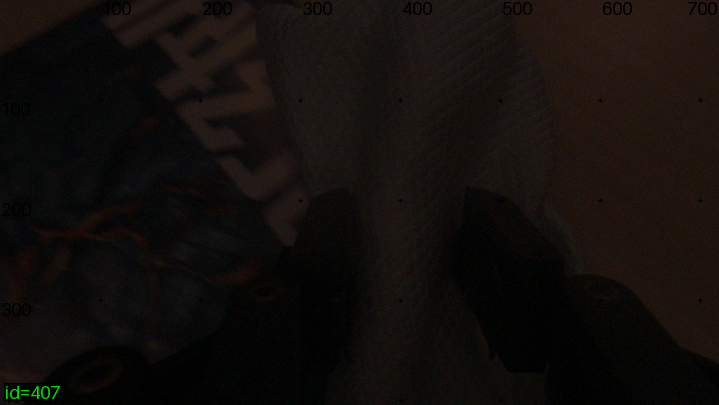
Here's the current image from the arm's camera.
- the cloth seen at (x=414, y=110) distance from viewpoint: 8.1cm
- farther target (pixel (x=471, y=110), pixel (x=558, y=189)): pixel (x=558, y=189)
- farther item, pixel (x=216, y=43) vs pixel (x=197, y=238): pixel (x=216, y=43)
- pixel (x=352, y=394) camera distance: 7.6cm
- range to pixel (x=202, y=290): 10.9cm
